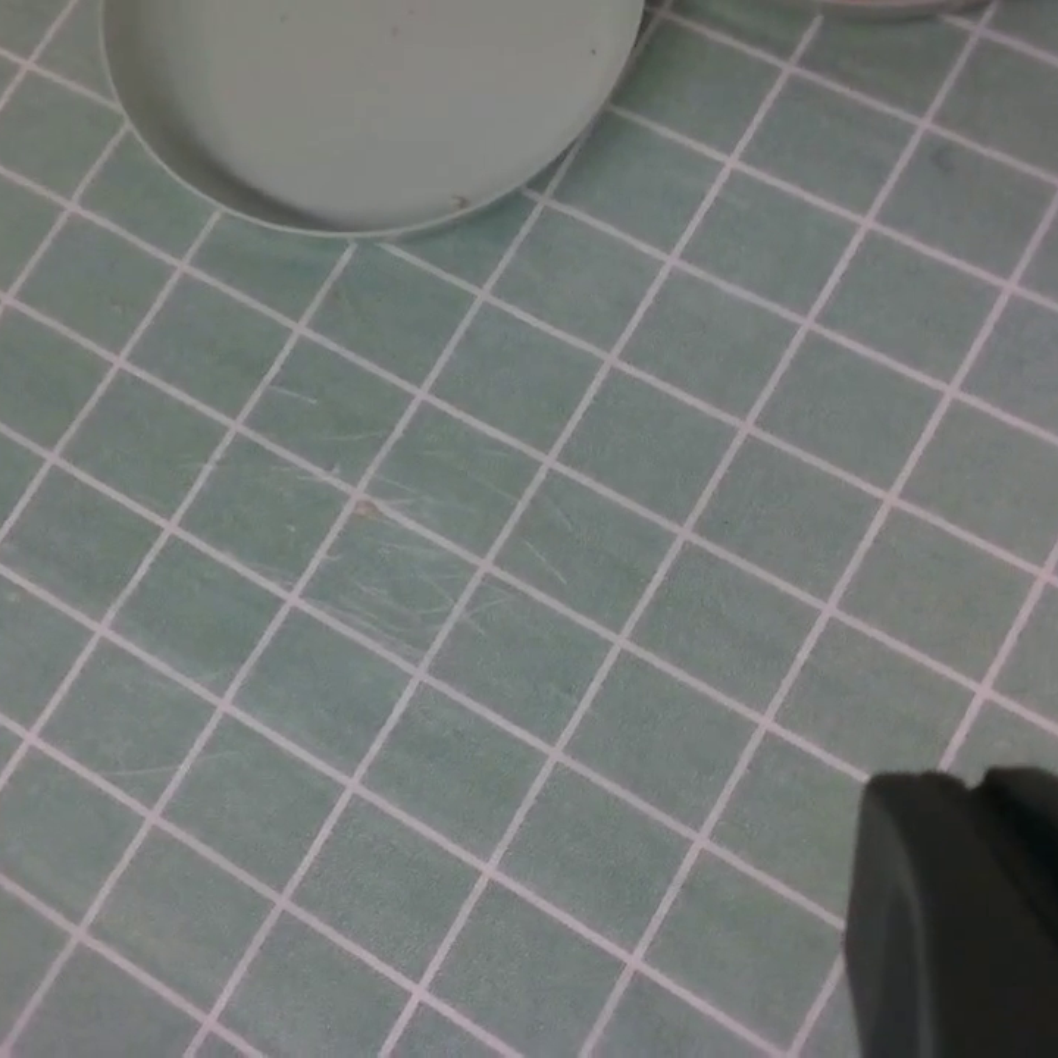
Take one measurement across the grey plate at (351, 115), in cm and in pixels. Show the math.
Actual size ~ 16.0 cm
Edges: (130, 118), (591, 118)
Size in pixels = 591 - 130 = 461 px
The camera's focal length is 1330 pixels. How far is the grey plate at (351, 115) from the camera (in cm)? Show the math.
Distance = focal length * actual size / size in pixels = 1330 * 16.0 / 461 = 46.2 cm
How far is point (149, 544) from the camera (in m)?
0.441
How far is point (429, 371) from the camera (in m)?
0.444
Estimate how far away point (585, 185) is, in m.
0.454
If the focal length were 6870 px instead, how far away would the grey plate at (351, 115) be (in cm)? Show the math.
Distance = focal length * actual size / size in pixels = 6870 * 16.0 / 461 = 238.4 cm
